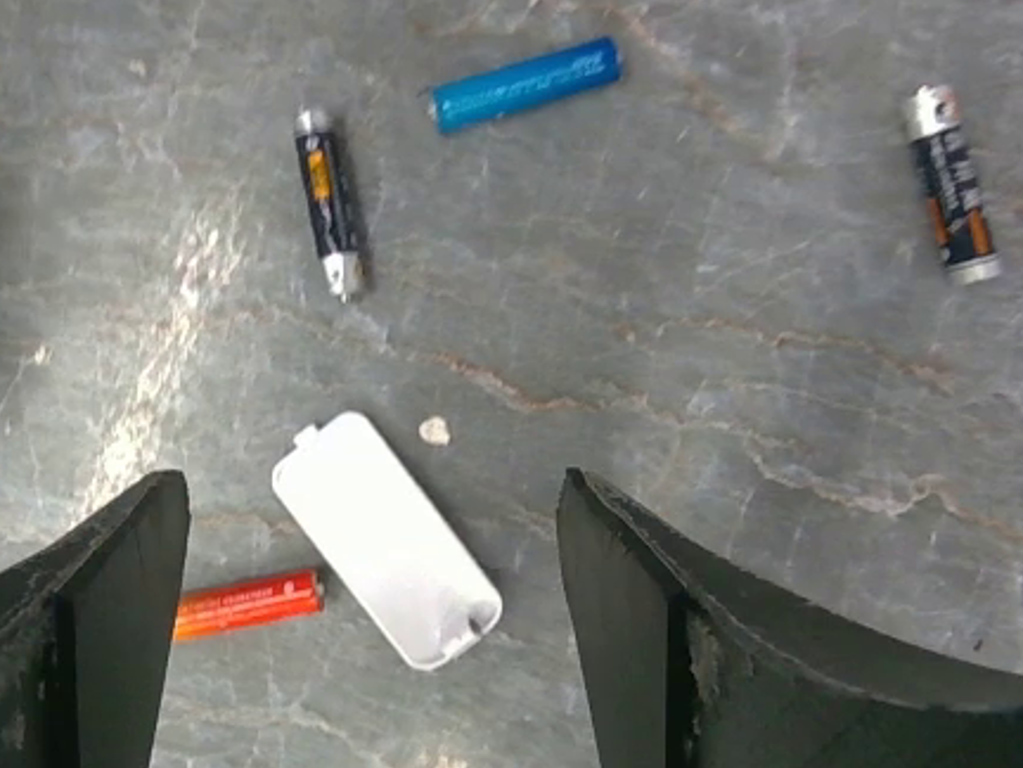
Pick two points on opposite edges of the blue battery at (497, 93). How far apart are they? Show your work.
Real size ≈ 4.2 cm
Opposite edges: (432, 113), (618, 57)
Size in the image = √((618 - 432)² + (113 - 57)²) = 194 px
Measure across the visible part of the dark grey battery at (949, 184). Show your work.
Real size ≈ 4.3 cm
Opposite edges: (923, 86), (975, 281)
Size in the image = √((975 - 923)² + (281 - 86)²) = 202 px
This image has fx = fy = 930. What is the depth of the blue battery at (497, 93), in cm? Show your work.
Distance from the camera = focal length · real size / size in the image = 930 · 4.2 / 194 = 20.1 cm
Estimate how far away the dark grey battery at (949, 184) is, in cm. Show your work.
Distance from the camera = focal length · real size / size in the image = 930 · 4.3 / 202 = 19.8 cm
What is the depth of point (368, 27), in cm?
21.5
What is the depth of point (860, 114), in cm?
20.4
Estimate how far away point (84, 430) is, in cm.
22.7
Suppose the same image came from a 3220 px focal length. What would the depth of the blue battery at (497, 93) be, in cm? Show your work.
Distance from the camera = focal length · real size / size in the image = 3220 · 4.2 / 194 = 69.7 cm
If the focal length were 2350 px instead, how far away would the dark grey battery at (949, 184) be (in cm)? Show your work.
Distance from the camera = focal length · real size / size in the image = 2350 · 4.3 / 202 = 50.0 cm
